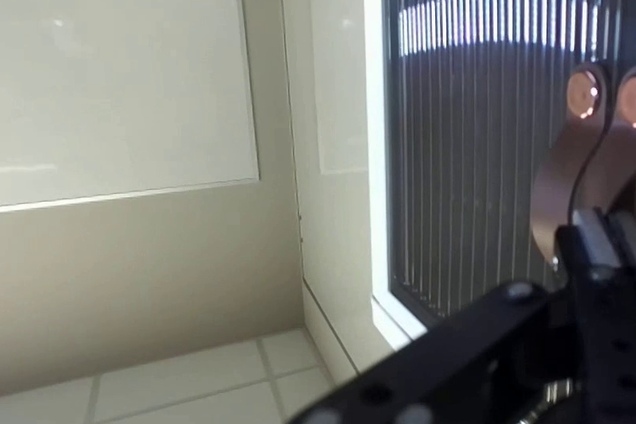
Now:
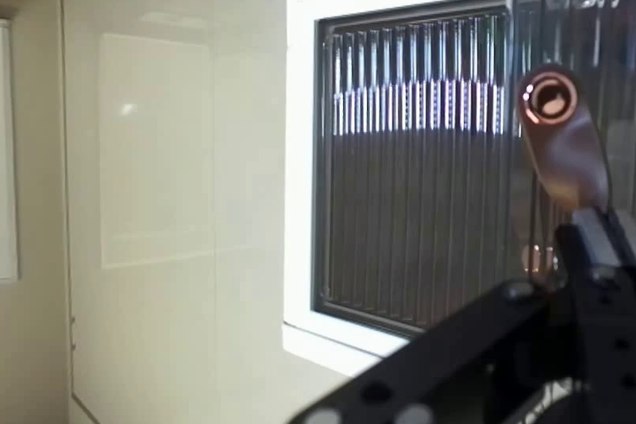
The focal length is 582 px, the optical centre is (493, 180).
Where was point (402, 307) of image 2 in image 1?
hidden
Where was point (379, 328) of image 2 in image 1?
hidden
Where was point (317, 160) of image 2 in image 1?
[390, 117]
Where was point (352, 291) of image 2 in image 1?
[426, 286]
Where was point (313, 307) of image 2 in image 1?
[389, 288]
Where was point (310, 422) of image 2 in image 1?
on the gripper
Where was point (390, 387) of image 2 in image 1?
on the gripper
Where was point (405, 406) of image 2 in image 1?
on the gripper
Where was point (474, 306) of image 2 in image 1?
on the gripper
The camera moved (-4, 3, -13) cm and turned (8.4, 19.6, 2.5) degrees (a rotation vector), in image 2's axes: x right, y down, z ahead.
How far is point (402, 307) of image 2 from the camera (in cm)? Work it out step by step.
Same point in image 1: hidden, so can't triangulate
Depth by eye ≈ 38.4 cm
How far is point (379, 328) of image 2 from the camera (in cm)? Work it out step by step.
Same point in image 1: hidden, so can't triangulate
Depth by eye ≈ 39.7 cm
